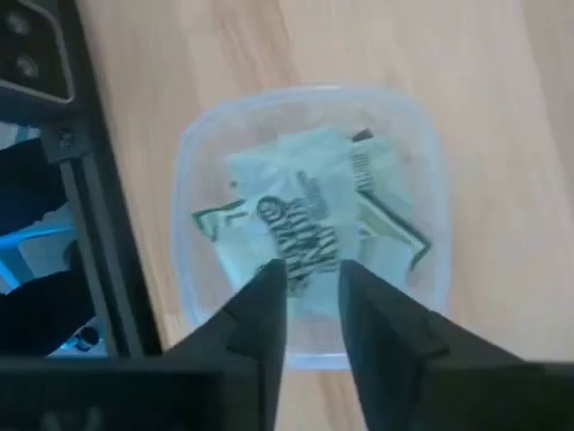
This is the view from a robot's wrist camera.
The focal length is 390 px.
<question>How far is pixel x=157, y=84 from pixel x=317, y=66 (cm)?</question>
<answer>7.5 cm</answer>
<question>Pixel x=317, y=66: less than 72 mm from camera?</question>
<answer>no</answer>
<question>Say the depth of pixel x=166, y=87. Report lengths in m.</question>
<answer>0.179 m</answer>
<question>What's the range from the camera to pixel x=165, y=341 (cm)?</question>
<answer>18.5 cm</answer>
